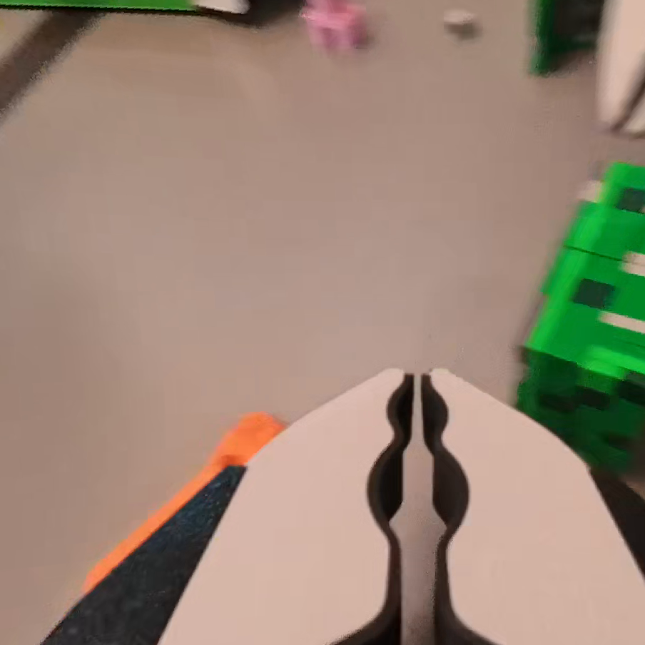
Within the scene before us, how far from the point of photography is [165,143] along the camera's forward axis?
1.032 ft

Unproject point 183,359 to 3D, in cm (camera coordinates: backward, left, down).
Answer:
(-22.2, 4.9, 1.6)

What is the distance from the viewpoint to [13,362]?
0.247 metres

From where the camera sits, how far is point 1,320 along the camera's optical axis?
0.869ft

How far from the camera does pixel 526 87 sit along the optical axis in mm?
266

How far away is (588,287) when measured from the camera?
5.18 inches

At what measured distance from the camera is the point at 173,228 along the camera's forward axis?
27.1 centimetres

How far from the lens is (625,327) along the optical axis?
0.122m

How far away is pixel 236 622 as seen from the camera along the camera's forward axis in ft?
0.221

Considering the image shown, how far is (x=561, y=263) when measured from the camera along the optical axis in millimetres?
138
